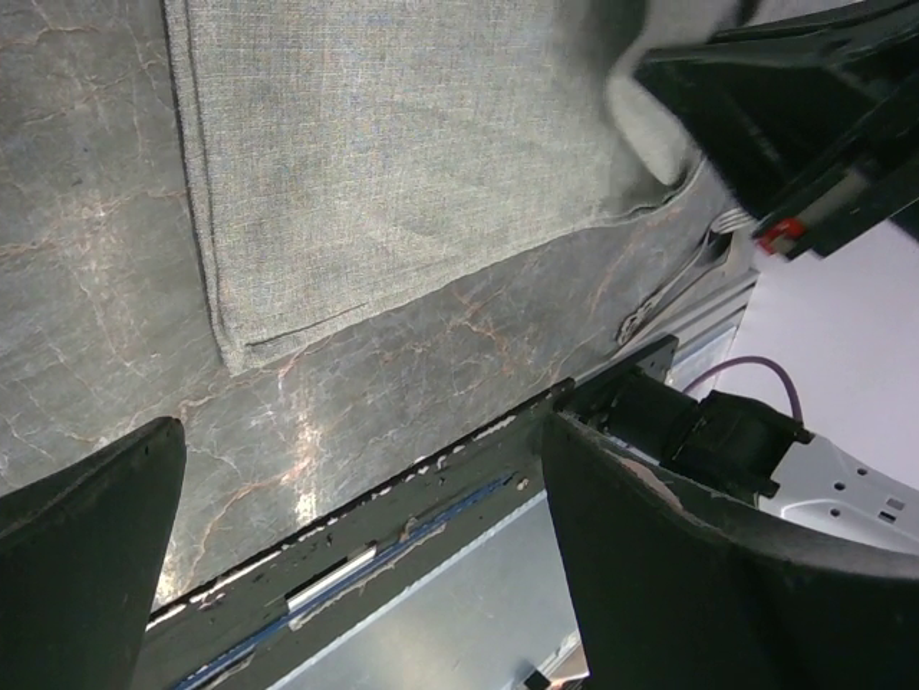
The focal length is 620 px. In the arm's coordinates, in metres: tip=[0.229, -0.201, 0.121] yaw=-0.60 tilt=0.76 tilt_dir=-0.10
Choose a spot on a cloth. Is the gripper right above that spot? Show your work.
Cloth: at (422, 132)
Where the gripper would land: (158, 275)
Gap right in the image ≈ 0.129 m
Gap up in the image ≈ 0.031 m
Image right, in the arm's axes = (cos(yaw), sin(yaw)) = (cos(-0.60), sin(-0.60)) = (0.825, -0.565)
Image up, in the arm's axes = (-sin(yaw), cos(yaw)) = (0.565, 0.825)
Move = gap right * image right + gap up * image up = 0.129 * (0.825, -0.565) + 0.031 * (0.565, 0.825) = (0.124, -0.047) m
New position = tip + move = (0.229, -0.201) + (0.124, -0.047) = (0.353, -0.248) m
Length of the move = sqrt(0.124^2 + (-0.047)^2) = 0.133 m
Lined up (within 0.02 m)? 0.133 >= 0.02, so no
